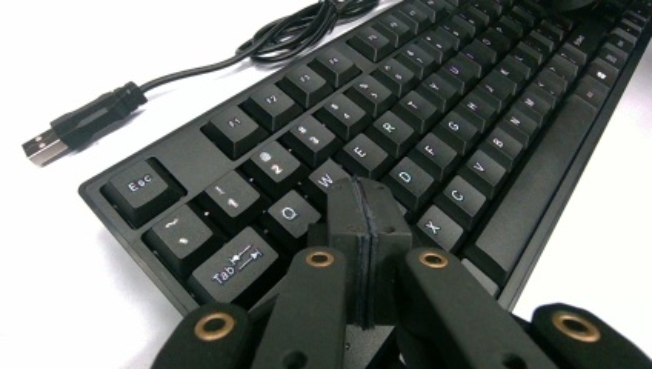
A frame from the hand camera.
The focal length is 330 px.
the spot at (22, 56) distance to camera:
0.150 m.
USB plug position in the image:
(73, 128)
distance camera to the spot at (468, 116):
0.150 m.
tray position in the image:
Tray not found.
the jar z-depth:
Jar not found.
